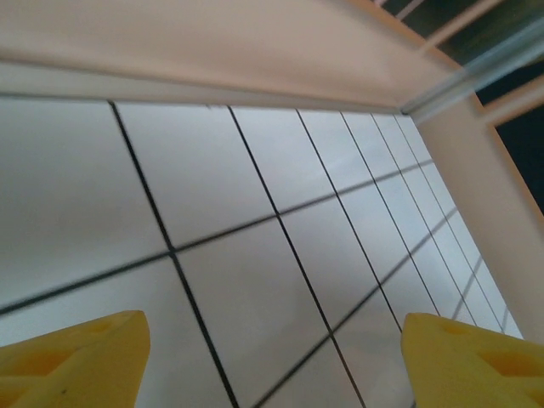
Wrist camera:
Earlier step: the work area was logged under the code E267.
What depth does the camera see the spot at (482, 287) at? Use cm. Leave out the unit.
55.7

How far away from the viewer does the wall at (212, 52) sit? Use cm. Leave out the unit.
25.2

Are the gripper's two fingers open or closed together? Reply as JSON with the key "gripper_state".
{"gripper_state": "open"}

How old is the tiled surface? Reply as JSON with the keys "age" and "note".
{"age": null, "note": "The photo can't show how old the tiles are."}

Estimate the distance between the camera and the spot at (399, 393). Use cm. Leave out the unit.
28.8

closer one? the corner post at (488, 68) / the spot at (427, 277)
spot at (427, 277)

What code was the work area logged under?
Code E267

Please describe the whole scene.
A tilted view shows a surface of white square tiles with dark lines between them, bordered by pale walls that meet in a corner. Dark panels with pale frames are at the upper right. Two yellow gripper fingers stick into view at the bottom left and right, with no object between them.

